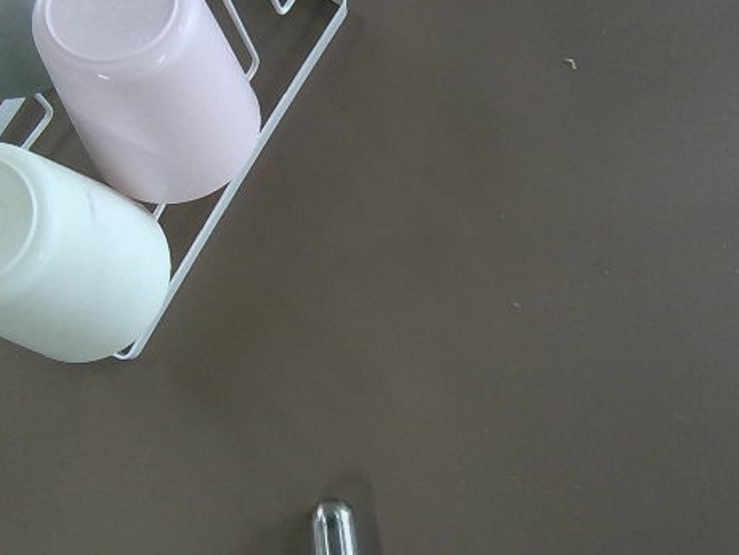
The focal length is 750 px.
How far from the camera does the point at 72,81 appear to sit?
24.5 centimetres

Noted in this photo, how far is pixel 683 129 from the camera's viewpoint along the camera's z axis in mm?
410

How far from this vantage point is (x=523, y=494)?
0.386 meters

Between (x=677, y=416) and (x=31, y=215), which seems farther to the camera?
(x=677, y=416)

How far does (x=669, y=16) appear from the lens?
16.41 inches

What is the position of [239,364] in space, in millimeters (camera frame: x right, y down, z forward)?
(-68, 46, 391)

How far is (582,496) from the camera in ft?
1.269

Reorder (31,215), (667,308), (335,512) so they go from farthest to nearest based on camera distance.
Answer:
1. (667,308)
2. (335,512)
3. (31,215)

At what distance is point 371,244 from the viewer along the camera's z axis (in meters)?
0.400

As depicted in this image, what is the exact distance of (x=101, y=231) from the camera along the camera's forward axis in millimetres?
260

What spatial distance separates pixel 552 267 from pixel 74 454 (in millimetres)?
268

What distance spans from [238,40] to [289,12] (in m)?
0.033

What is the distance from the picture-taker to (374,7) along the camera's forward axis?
1.360ft

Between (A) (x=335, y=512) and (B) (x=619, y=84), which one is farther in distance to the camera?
(B) (x=619, y=84)

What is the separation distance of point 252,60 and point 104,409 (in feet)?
0.666

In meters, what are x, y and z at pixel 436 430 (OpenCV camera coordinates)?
(0.035, 0.079, 0.389)

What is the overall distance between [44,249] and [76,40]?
69 mm

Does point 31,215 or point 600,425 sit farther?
point 600,425

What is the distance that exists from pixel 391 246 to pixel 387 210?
19 millimetres

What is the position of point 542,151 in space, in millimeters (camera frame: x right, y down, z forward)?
(95, -69, 407)

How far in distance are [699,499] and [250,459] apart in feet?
0.760

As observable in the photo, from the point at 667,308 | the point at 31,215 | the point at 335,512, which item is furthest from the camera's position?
the point at 667,308

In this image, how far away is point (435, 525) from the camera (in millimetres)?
384
